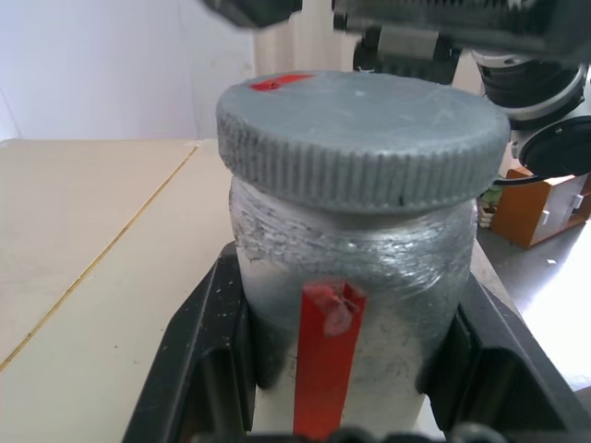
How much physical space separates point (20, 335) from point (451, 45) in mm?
331

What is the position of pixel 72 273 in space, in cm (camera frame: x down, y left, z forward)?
(4.6, 20.3, 33.3)

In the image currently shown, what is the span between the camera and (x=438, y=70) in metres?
0.104

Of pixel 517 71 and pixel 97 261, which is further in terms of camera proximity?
pixel 97 261

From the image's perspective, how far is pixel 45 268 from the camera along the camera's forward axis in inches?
13.41

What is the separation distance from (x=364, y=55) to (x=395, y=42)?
0.015m

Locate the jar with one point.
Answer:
[351, 287]

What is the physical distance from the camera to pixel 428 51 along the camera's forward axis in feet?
0.331

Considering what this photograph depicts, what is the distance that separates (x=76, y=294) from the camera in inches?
12.16

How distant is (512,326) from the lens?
0.062 meters

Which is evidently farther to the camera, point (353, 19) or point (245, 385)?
point (353, 19)

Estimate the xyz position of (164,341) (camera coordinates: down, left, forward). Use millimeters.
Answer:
(20, 21, 60)

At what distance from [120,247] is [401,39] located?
344 mm

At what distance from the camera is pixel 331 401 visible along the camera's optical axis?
6.6cm

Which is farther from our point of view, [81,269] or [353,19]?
[81,269]

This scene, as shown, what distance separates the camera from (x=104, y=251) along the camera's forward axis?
36.4cm

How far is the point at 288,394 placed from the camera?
0.229ft

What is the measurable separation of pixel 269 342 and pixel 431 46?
8.9 centimetres
